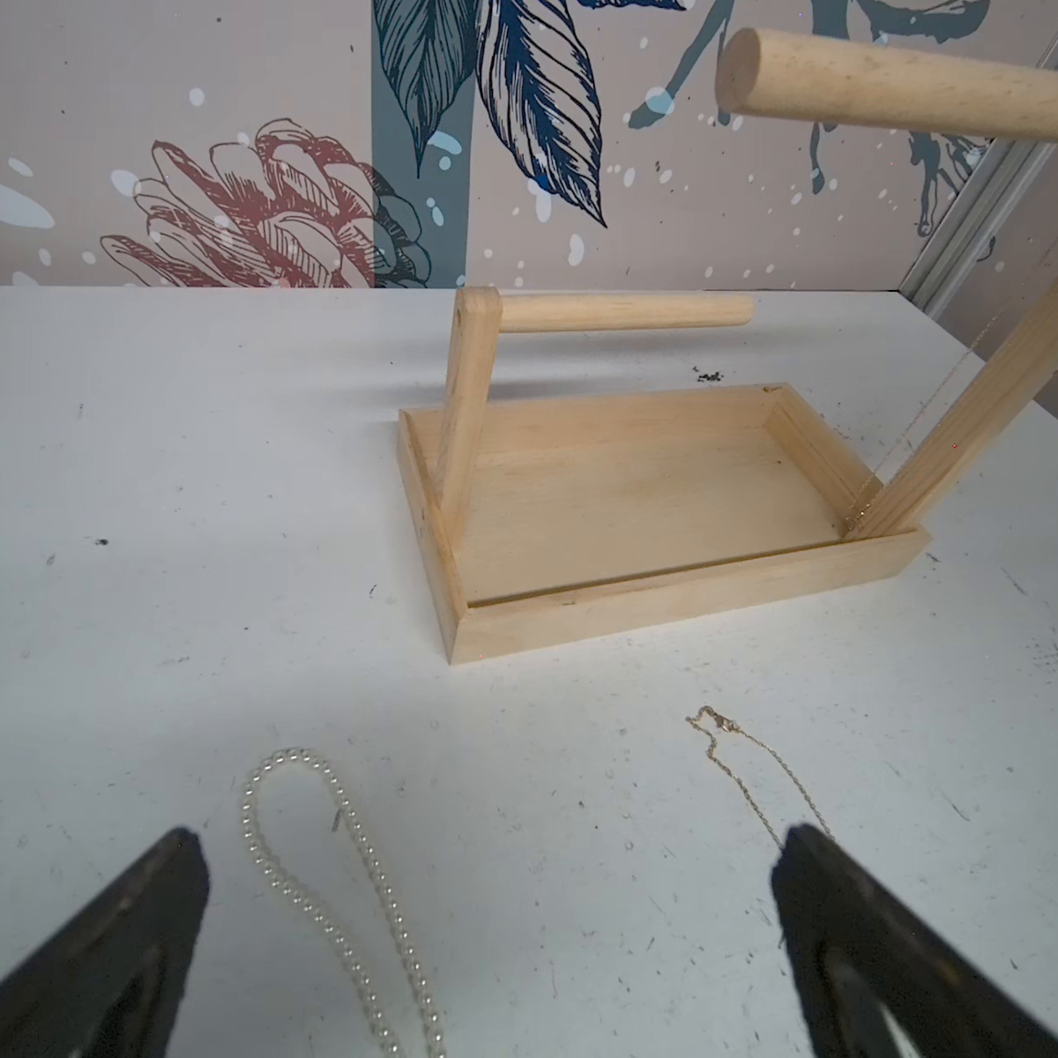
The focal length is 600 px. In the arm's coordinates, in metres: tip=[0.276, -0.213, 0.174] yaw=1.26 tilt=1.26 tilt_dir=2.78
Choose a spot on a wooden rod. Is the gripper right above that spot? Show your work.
Wooden rod: at (782, 75)
Spot straight below the gripper: (412, 1016)
Offset right in the picture ≈ 0.065 m
Offset up in the picture ≈ 0.155 m
Picture right, in the arm's axes = (cos(yaw), sin(yaw)) = (cos(1.26), sin(1.26)) = (0.306, 0.952)
Picture up, in the arm's axes = (-sin(yaw), cos(yaw)) = (-0.952, 0.306)
Move = offset right × picture right + offset up × picture up = 0.065 × (0.306, 0.952) + 0.155 × (-0.952, 0.306) = (-0.128, 0.109) m
Target = tip + move = (0.276, -0.213) + (-0.128, 0.109) = (0.148, -0.104) m
Length of the move = √((-0.128)² + 0.109²) = 0.168 m
Lined up (within 0.02 m)? 0.168 ≥ 0.02, so no
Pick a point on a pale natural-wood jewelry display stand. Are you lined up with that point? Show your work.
Pale natural-wood jewelry display stand: at (617, 512)
Spot straight below the gripper: (412, 1016)
Offset right in the picture ≈ 0.110 m
Offset up in the picture ≈ 0.245 m
Picture right, in the arm's axes = (cos(yaw), sin(yaw)) = (cos(1.26), sin(1.26)) = (0.306, 0.952)
Picture up, in the arm's axes = (-sin(yaw), cos(yaw)) = (-0.952, 0.306)
Move = offset right × picture right + offset up × picture up = 0.110 × (0.306, 0.952) + 0.245 × (-0.952, 0.306) = (-0.200, 0.180) m
Target = tip + move = (0.276, -0.213) + (-0.200, 0.180) = (0.076, -0.033) m
Length of the move = √((-0.200)² + 0.180²) = 0.269 m
Lined up (within 0.02 m)? 0.269 ≥ 0.02, so no
